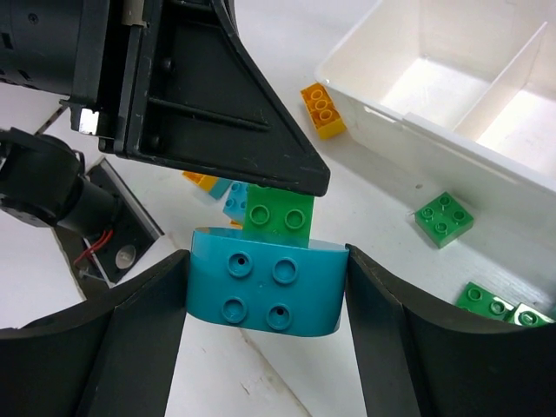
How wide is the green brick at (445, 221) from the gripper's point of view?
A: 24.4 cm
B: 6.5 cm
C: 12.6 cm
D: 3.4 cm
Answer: D
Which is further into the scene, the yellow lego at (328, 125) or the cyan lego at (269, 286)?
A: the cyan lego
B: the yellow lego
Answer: B
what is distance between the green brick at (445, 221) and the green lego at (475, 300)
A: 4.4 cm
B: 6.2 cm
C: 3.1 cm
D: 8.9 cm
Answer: B
